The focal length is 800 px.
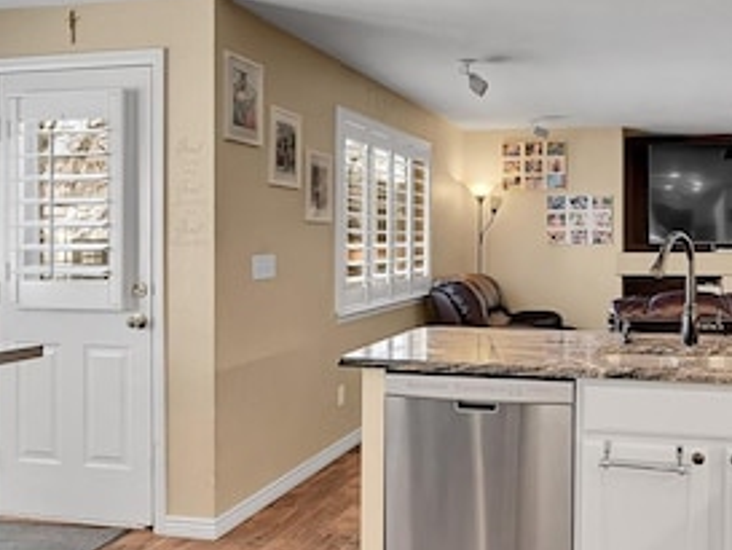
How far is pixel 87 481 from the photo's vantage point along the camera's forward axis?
3899 millimetres

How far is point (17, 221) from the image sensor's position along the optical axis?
3969mm

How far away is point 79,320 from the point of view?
153 inches

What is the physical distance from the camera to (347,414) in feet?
16.4

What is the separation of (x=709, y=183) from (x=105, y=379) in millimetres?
6079

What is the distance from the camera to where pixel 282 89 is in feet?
13.7

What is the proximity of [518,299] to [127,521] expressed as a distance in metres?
4.99

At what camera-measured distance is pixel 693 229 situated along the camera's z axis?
765cm

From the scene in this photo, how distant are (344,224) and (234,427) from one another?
63.7 inches

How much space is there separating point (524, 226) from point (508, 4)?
4.61 m

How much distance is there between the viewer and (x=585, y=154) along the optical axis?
767 centimetres

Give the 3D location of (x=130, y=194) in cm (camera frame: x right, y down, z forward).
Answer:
(-101, -36, 374)

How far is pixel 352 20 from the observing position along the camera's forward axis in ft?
12.7

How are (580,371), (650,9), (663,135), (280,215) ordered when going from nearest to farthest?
(580,371) < (650,9) < (280,215) < (663,135)

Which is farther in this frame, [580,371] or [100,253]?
[100,253]

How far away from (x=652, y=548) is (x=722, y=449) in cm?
37

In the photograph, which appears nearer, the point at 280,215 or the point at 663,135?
the point at 280,215

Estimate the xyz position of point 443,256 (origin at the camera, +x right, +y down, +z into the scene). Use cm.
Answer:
(74, -18, 719)

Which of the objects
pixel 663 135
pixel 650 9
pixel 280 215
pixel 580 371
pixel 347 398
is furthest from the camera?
pixel 663 135

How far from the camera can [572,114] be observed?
655cm

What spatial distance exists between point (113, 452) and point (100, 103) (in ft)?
5.13

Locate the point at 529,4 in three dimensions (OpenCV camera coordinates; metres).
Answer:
(0.75, -1.22, 3.48)

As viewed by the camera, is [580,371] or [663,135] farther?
[663,135]
